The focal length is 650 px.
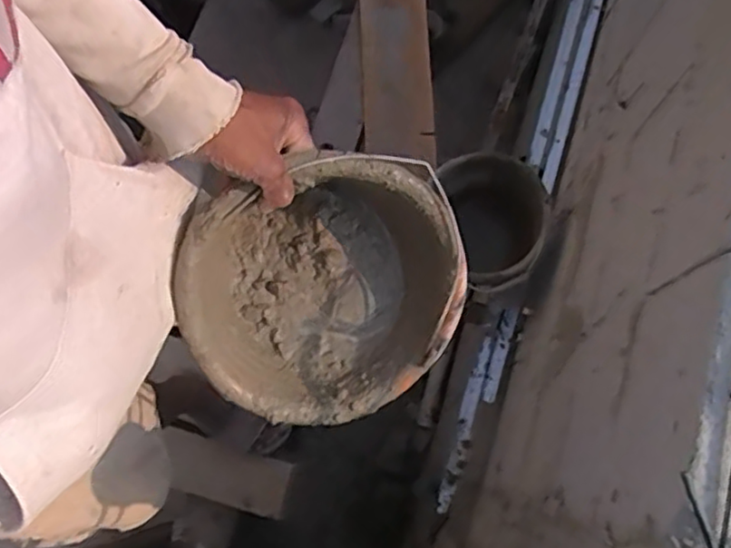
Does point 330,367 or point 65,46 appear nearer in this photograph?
point 65,46

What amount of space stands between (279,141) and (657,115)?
0.623 m

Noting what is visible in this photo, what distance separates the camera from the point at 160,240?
1.762 ft

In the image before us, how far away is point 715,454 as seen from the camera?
52.8cm

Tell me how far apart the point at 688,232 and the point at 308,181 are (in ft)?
1.330

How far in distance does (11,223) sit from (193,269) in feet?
0.729

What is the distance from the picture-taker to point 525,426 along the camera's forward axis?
1222 mm

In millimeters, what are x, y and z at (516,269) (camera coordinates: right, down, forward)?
(322, -11, 1394)

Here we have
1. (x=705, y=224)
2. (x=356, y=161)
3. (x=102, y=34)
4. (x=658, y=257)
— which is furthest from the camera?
(x=658, y=257)

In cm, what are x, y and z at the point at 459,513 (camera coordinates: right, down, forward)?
(23.5, 60.0, 163.3)

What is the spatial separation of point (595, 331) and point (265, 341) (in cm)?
50.5

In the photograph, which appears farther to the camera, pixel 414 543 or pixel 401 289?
pixel 414 543

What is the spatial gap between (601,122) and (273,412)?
1.021 meters

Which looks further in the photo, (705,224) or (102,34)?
(705,224)

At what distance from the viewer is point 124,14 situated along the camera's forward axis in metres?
0.443

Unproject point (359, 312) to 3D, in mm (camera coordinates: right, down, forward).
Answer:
(-6, 40, 674)

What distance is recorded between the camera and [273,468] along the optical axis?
4.500 ft

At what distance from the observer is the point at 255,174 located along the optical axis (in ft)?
1.632

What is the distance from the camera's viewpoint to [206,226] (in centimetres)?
53.9

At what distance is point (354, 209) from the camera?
27.21 inches

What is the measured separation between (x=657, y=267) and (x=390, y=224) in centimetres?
31.1

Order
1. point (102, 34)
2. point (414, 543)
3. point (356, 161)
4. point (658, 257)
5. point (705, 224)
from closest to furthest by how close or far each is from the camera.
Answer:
point (102, 34) < point (356, 161) < point (705, 224) < point (658, 257) < point (414, 543)

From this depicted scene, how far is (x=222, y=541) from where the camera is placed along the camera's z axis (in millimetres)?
1416
